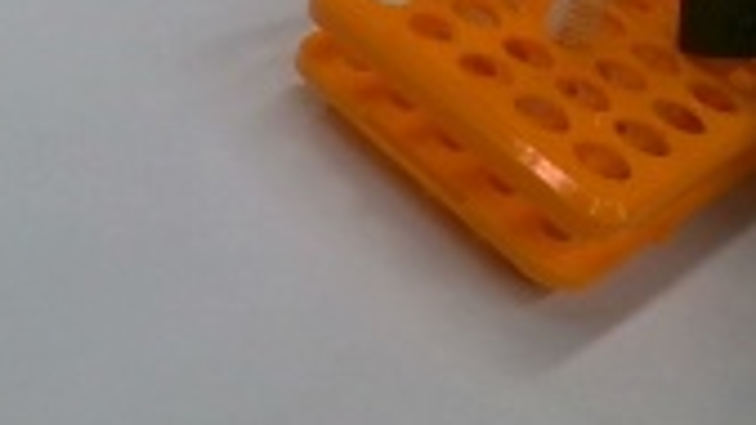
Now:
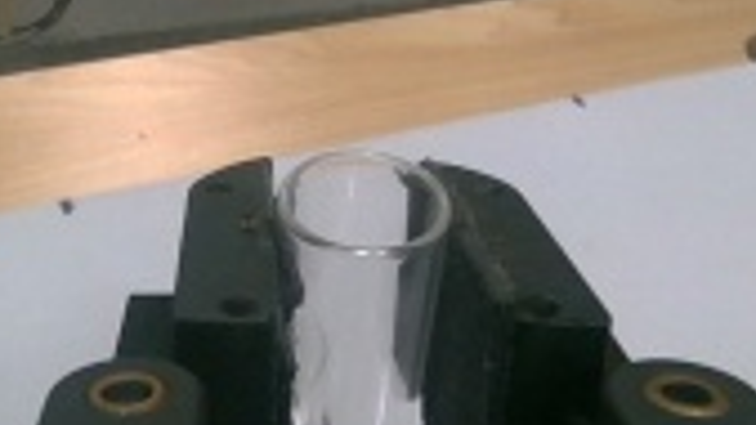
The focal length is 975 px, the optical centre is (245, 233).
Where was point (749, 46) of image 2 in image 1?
out of view
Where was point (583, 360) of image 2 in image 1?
on the gripper
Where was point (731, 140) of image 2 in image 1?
out of view
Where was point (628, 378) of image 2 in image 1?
on the gripper
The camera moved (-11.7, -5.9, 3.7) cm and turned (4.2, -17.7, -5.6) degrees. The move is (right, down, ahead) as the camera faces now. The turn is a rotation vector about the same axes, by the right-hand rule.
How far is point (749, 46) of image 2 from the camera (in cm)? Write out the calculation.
In image 1: out of view, so can't triangulate
Depth by eye ~ 45.5 cm
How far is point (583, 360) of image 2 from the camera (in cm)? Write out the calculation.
In image 1: it moves with the camera, so can't triangulate
Depth by eye ~ 7.9 cm
